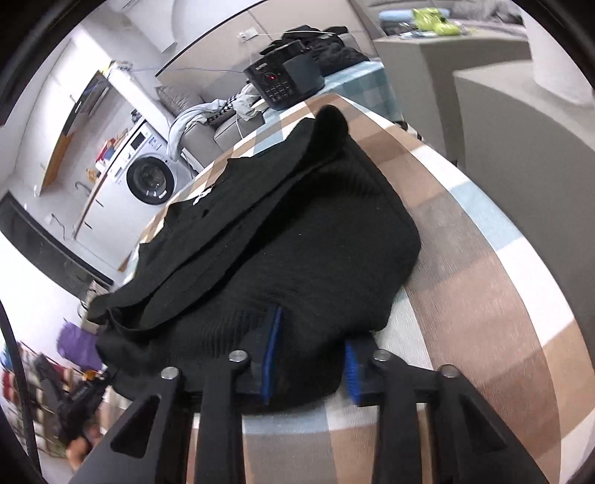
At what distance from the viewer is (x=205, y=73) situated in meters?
1.60

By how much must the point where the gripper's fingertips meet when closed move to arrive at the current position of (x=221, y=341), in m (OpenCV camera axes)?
(-0.066, 0.028, 0.028)

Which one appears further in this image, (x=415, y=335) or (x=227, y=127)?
(x=227, y=127)

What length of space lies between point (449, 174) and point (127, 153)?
239.3 cm

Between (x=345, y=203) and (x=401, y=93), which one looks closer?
(x=345, y=203)

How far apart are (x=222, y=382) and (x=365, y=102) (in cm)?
109.2

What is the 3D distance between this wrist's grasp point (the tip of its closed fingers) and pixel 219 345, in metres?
0.08

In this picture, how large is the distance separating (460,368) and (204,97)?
8.562ft

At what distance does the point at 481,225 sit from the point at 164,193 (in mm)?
2331

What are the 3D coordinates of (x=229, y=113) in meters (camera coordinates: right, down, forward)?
(-0.602, -1.122, 1.465)

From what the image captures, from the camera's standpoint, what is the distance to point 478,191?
139 mm

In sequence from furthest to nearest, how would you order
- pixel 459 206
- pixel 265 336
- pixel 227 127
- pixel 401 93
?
1. pixel 227 127
2. pixel 401 93
3. pixel 459 206
4. pixel 265 336

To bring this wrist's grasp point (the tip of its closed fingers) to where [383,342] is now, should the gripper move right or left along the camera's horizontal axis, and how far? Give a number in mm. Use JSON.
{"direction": "right", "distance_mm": 45}

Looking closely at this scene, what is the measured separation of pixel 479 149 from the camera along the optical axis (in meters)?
0.20

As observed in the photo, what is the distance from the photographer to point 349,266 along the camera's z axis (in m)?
0.14

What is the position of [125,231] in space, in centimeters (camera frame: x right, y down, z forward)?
(-218.8, -29.6, 211.0)

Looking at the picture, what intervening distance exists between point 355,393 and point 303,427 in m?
0.08

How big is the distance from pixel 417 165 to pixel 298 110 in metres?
0.38

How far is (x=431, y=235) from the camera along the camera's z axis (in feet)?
0.47

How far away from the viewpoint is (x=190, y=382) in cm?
6.6

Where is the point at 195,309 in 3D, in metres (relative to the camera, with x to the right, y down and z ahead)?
(-0.104, 0.050, 0.192)

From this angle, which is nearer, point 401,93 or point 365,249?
point 365,249

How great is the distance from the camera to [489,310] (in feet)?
0.33

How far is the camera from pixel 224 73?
5.380 ft

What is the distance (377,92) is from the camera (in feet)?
2.59

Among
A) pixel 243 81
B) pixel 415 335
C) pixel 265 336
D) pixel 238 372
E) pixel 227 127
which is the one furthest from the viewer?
pixel 243 81

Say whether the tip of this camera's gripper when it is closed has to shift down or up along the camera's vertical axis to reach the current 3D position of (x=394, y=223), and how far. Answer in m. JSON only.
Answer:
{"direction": "up", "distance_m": 0.059}
